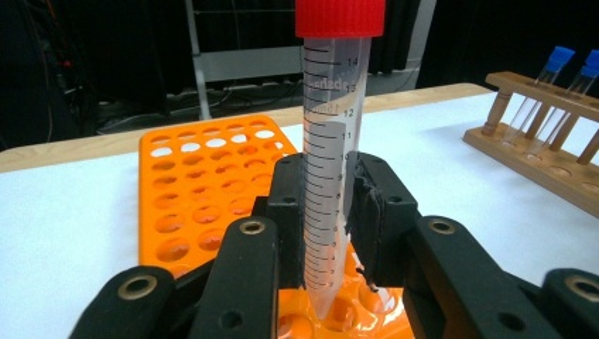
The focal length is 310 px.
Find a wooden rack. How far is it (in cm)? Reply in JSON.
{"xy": [564, 173], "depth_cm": 31.0}
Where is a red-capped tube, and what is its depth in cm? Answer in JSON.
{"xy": [334, 19], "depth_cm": 5.9}
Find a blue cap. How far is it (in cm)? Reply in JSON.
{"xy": [560, 57], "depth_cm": 29.0}
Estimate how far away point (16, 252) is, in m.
0.225
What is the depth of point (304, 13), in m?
0.063
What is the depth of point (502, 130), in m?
0.382
